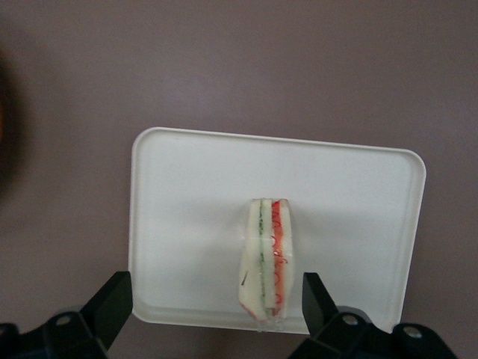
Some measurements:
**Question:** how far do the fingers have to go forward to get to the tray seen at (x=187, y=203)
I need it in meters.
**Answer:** In the gripper's forward direction, the gap from the tips to the tray seen at (x=187, y=203) measures 0.222 meters.

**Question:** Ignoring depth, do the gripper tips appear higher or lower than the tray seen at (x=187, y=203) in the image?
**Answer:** In the image, the gripper tips appear lower than the tray seen at (x=187, y=203).

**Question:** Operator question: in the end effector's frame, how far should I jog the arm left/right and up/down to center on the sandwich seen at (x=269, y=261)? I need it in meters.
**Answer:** To line the gripper up with the sandwich seen at (x=269, y=261) in its own frame, it should move 0.049 meters to the right and 0.074 meters down.

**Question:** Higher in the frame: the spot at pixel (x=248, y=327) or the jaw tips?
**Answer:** The jaw tips are higher in the frame.

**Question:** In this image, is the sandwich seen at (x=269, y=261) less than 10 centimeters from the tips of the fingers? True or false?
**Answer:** False

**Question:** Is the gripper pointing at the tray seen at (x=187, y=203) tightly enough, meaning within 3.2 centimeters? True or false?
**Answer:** False

